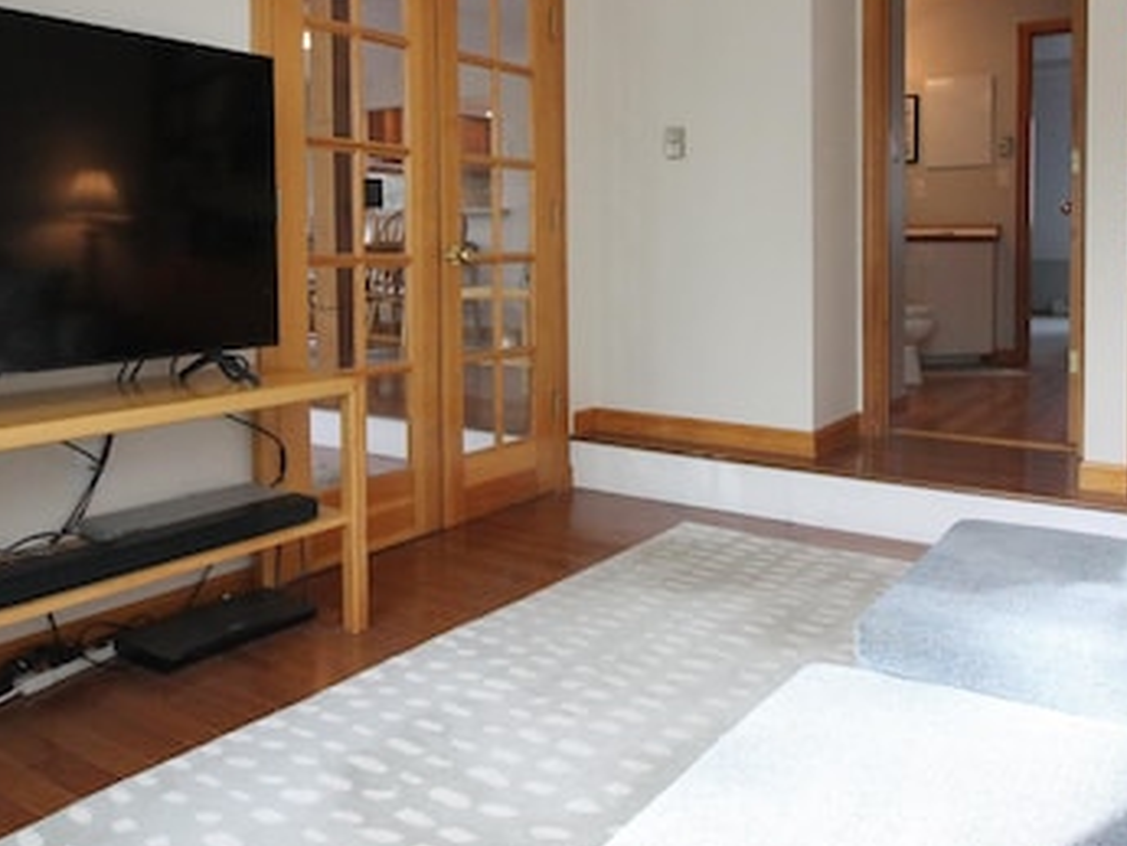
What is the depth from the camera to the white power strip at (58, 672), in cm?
221.7
